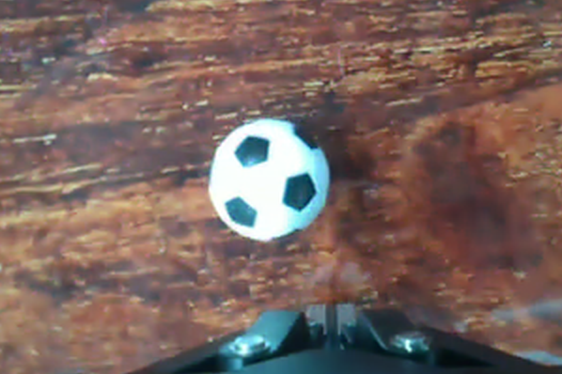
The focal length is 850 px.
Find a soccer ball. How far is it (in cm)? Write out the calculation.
Position in the image: (271, 177)
Edges: (226, 138), (309, 222)
Size in pixels = sqrt((309 - 226)^2 + (222 - 138)^2) = 118 px
Physical size: about 3.4 cm
Depth = focal length * physical size / size in pixels = 850 * 3.4 / 118 = 24.5 cm
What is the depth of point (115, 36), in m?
0.270
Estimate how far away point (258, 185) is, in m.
0.235
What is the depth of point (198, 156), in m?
0.271
